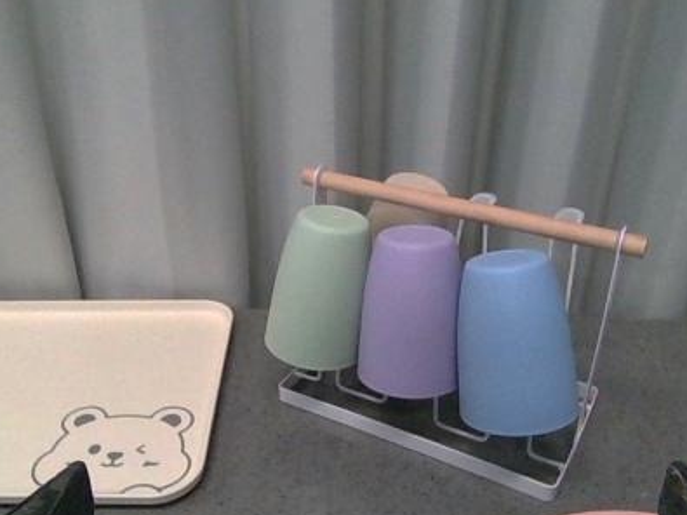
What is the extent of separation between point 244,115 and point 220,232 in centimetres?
11.4

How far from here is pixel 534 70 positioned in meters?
0.65

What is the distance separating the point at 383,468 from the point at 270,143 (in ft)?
1.07

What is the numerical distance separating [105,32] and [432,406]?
41.1 centimetres

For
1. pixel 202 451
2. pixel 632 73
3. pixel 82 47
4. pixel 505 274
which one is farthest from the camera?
pixel 632 73

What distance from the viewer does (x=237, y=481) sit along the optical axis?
48.3cm

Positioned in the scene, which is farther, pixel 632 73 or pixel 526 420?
pixel 632 73

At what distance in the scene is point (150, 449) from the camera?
506 millimetres

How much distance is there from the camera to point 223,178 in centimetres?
66.5

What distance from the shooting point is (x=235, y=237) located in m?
0.69

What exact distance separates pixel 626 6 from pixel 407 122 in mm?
205

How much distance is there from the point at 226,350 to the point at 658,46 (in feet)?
1.55

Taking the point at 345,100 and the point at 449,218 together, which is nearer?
the point at 449,218

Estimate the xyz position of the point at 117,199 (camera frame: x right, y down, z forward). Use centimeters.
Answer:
(-21.7, -5.5, 66.2)

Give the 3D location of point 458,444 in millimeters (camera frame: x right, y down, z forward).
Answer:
(85, 139, 510)

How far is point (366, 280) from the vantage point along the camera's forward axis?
49.0 centimetres

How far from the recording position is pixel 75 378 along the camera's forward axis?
0.59 m

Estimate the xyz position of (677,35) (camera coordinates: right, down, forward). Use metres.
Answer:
(0.289, -0.191, 0.634)

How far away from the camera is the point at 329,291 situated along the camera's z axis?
1.612 feet

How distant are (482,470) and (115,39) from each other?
0.46 m

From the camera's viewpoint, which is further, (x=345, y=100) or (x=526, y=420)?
(x=345, y=100)

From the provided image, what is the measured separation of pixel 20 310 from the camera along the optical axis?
2.256ft

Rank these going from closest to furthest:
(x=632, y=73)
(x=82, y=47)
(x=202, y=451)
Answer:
(x=202, y=451) → (x=82, y=47) → (x=632, y=73)
